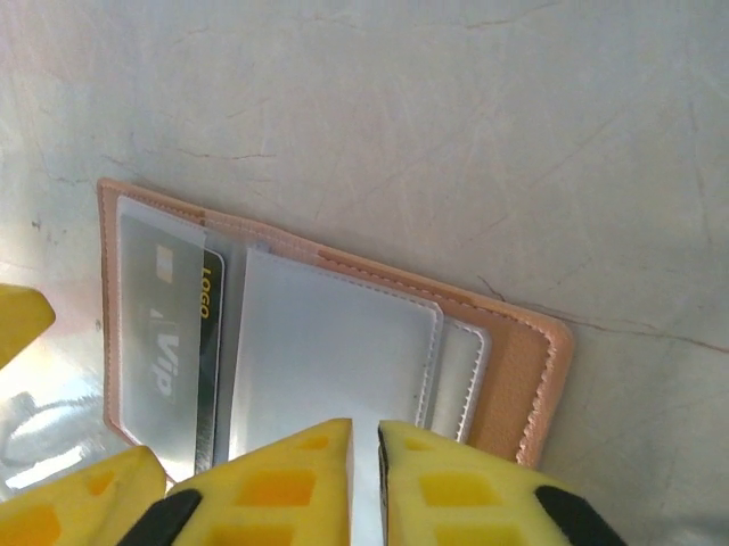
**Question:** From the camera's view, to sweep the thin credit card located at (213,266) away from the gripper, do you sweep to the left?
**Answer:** Yes

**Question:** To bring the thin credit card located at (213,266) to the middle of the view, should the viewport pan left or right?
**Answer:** Left

